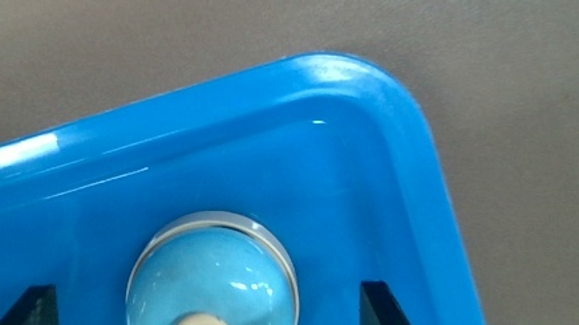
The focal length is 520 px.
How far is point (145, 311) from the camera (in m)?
0.17
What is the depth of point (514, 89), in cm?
19.6
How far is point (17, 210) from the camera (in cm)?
20.3
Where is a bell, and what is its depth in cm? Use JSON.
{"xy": [210, 305], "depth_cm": 16.5}
